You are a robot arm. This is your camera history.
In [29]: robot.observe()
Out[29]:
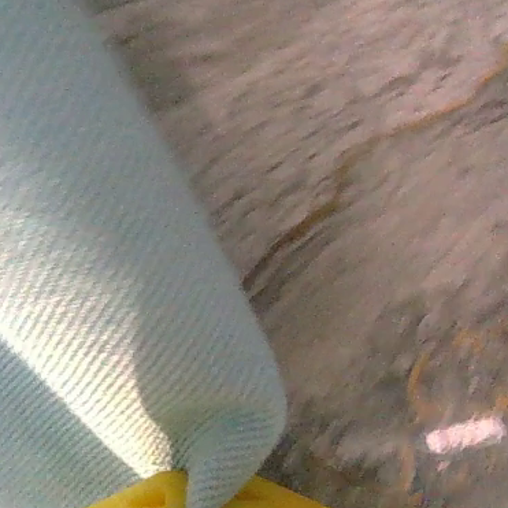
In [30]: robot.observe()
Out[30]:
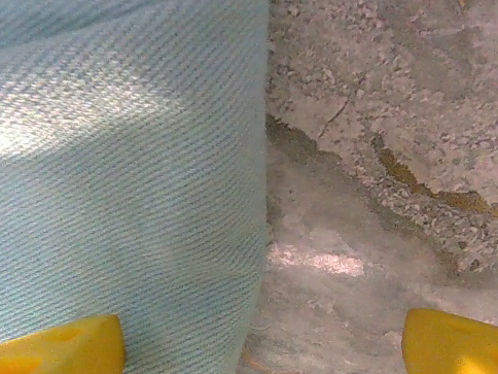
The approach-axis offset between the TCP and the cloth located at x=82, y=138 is 1.2 centimetres.
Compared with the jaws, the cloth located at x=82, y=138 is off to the left.
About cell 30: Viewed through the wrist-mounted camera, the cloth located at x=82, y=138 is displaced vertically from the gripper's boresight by 4.3 centimetres up.
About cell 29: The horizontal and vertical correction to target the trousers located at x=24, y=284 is 3.2 centimetres to the left and 3.2 centimetres up.
